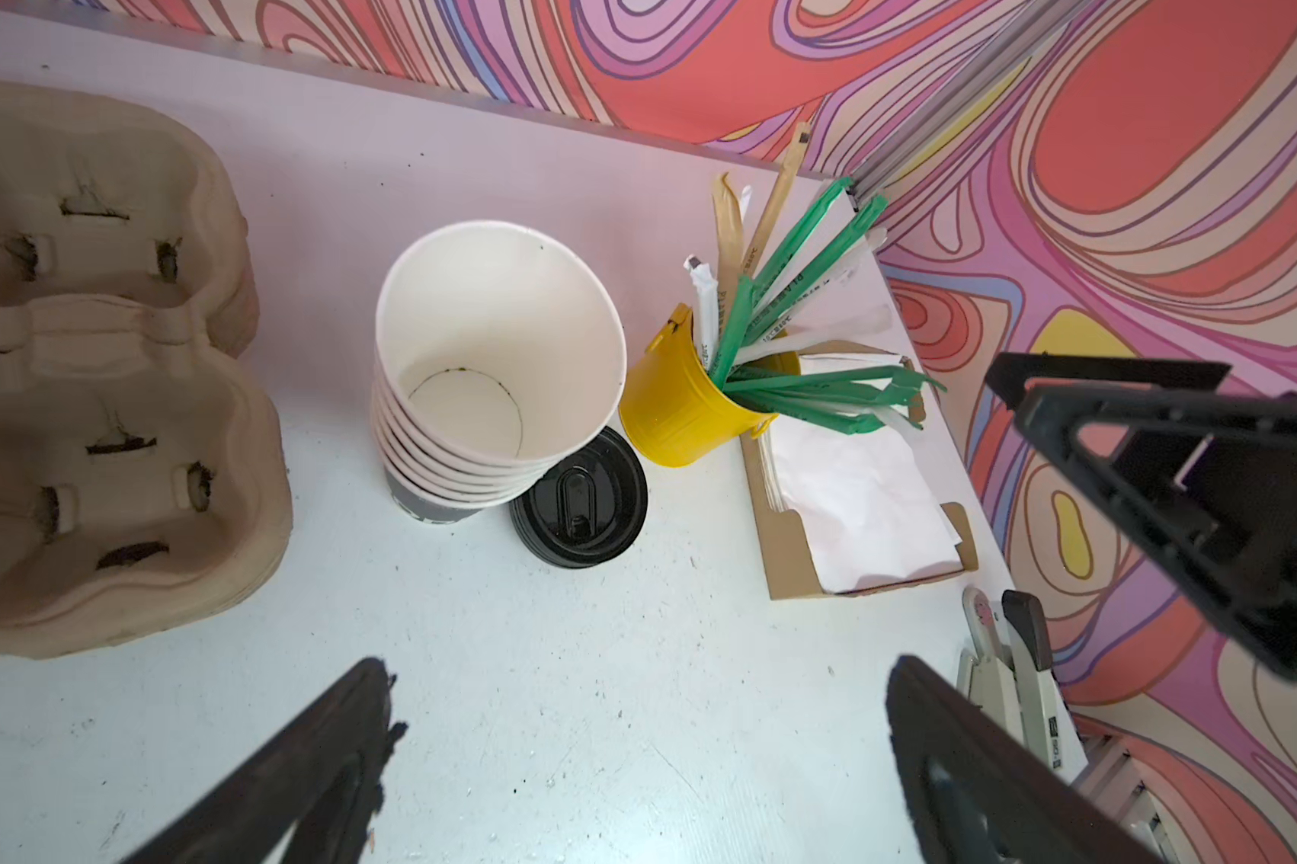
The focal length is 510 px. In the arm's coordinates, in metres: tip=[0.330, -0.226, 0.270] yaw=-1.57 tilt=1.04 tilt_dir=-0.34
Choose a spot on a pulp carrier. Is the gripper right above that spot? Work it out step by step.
Pulp carrier: pixel (84, 369)
Where the gripper would land: (420, 687)
Gap right in the picture ≈ -0.157 m
Gap up in the picture ≈ 0.103 m
Picture right, in the arm's axes = (cos(yaw), sin(yaw)) = (cos(-1.57), sin(-1.57)) = (0.001, -1.000)
Picture up, in the arm's axes = (-sin(yaw), cos(yaw)) = (1.000, 0.001)
Move = gap right × picture right + gap up × picture up = -0.157 × (0.001, -1.000) + 0.103 × (1.000, 0.001) = (0.103, 0.157) m
Target = tip + move = (0.330, -0.226) + (0.103, 0.157) = (0.433, -0.069) m
Distance to move = √(0.103² + 0.157²) = 0.188 m
Lined up (within 0.02 m)? 0.188 ≥ 0.02, so no
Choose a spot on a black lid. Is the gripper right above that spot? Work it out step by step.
Black lid: pixel (580, 500)
Where the gripper would land: (420, 687)
Gap right in the picture ≈ 0.078 m
Gap up in the picture ≈ 0.104 m
Picture right, in the arm's axes = (cos(yaw), sin(yaw)) = (cos(-1.57), sin(-1.57)) = (0.001, -1.000)
Picture up, in the arm's axes = (-sin(yaw), cos(yaw)) = (1.000, 0.001)
Move = gap right × picture right + gap up × picture up = 0.078 × (0.001, -1.000) + 0.104 × (1.000, 0.001) = (0.104, -0.078) m
Target = tip + move = (0.330, -0.226) + (0.104, -0.078) = (0.434, -0.304) m
Distance to move = √(0.104² + (-0.078)²) = 0.130 m
Lined up (within 0.02 m)? 0.130 ≥ 0.02, so no
